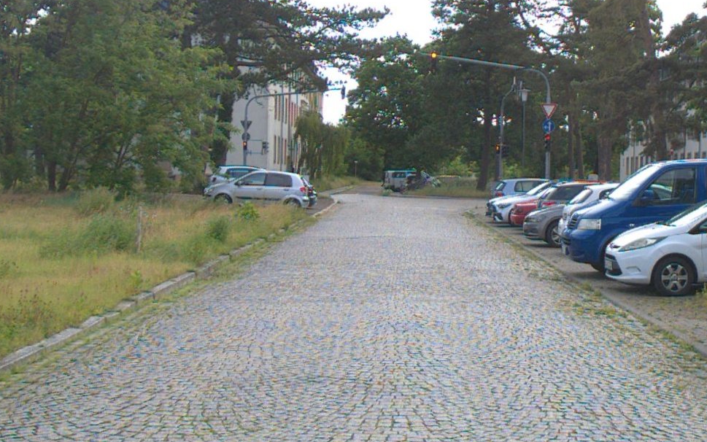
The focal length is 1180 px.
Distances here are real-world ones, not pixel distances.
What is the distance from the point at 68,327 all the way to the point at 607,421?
239 inches

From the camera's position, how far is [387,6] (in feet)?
210

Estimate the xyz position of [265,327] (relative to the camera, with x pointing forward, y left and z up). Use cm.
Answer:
(1203, 88, -103)

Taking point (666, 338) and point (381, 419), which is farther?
point (666, 338)

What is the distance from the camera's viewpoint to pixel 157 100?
134ft

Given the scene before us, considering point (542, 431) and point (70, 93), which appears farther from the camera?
point (70, 93)

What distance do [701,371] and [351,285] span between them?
7.03 meters

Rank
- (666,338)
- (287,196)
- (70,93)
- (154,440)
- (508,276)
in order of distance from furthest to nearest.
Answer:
1. (287,196)
2. (70,93)
3. (508,276)
4. (666,338)
5. (154,440)

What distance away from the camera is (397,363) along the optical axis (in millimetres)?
9677

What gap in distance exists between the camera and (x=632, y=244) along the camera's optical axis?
17135 millimetres

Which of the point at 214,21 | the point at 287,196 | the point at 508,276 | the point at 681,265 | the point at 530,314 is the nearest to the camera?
the point at 530,314

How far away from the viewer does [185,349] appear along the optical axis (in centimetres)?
1070

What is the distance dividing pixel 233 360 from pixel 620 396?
3282 millimetres

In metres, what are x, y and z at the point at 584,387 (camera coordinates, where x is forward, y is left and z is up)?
(8.70, -1.72, -1.18)

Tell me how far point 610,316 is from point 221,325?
4.96m

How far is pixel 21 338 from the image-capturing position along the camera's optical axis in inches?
412

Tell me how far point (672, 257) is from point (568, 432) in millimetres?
10138

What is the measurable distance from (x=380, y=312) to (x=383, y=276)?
4.53 m

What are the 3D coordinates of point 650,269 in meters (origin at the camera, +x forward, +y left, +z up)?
(16.87, -4.31, -0.68)

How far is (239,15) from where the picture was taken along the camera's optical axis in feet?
197

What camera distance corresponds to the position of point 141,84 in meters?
42.4

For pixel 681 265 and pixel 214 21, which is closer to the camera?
pixel 681 265

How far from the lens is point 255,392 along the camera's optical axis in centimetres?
850
